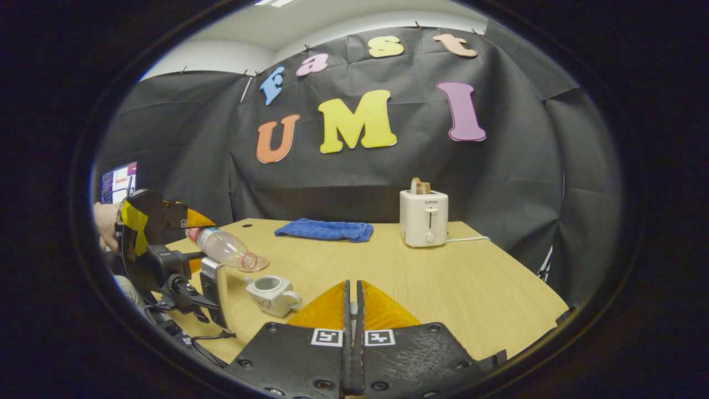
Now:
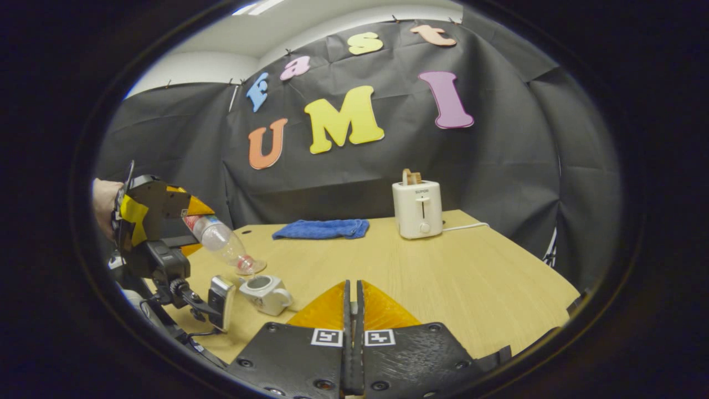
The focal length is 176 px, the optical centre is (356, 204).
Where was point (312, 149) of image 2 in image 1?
[322, 149]
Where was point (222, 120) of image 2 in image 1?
[233, 110]
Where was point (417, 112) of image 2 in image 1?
[431, 121]
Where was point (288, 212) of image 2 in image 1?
[291, 209]
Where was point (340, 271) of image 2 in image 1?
[344, 273]
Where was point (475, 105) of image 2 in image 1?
[489, 119]
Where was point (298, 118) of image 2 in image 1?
[311, 116]
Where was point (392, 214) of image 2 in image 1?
[397, 220]
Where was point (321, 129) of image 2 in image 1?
[333, 130]
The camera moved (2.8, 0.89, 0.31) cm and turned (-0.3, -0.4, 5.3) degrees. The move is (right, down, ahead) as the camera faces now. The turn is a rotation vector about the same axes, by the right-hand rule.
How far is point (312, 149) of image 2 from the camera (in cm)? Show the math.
Same point in image 1: (322, 149)
Lens distortion: too large to triangulate
Depth by eye ≈ 78.2 cm
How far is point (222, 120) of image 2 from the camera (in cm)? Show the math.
Same point in image 1: (233, 110)
Lens distortion: too large to triangulate
Depth by eye ≈ 92.7 cm
